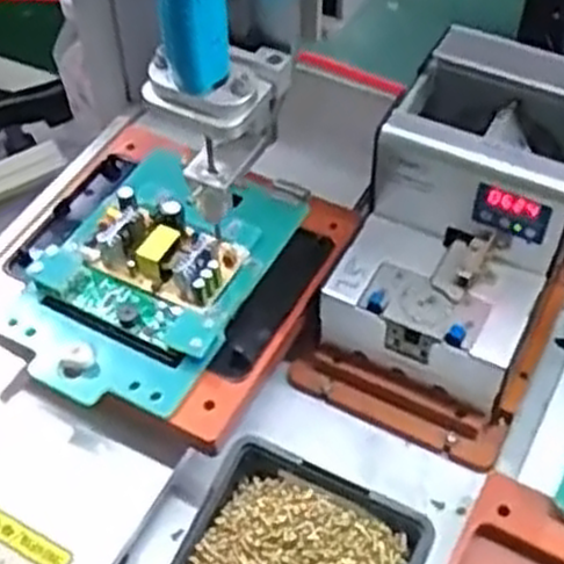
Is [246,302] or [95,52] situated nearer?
[246,302]

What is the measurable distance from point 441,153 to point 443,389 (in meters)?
0.146

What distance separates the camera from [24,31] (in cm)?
115.5

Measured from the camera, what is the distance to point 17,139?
0.909 meters

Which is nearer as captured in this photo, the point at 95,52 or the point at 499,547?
the point at 499,547

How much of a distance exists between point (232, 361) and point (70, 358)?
9.7cm

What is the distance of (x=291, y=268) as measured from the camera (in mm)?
599

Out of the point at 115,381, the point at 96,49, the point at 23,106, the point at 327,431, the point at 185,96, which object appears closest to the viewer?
the point at 185,96

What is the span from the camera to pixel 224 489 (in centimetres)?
50.8

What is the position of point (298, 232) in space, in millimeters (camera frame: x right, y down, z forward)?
(11, -33, 613)

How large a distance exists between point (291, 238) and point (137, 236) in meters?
0.103

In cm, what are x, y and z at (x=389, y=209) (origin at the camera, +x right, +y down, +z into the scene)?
(7.0, -4.8, 59.8)

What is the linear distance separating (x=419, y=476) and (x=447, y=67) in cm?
26.4

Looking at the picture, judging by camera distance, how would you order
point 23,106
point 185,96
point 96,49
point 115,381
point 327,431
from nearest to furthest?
point 185,96
point 115,381
point 327,431
point 96,49
point 23,106

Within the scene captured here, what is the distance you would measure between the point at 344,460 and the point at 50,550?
0.616ft

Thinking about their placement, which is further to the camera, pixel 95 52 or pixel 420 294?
pixel 95 52

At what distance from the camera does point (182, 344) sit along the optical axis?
1.764 ft

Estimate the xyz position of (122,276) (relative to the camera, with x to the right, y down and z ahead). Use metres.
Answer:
(-0.103, -0.003, 0.585)

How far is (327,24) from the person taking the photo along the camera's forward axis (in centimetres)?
50.5

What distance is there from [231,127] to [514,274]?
0.204 meters

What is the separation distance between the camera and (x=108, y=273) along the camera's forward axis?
59.0cm

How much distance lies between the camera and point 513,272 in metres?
0.564

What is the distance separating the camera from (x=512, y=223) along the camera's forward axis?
1.802ft
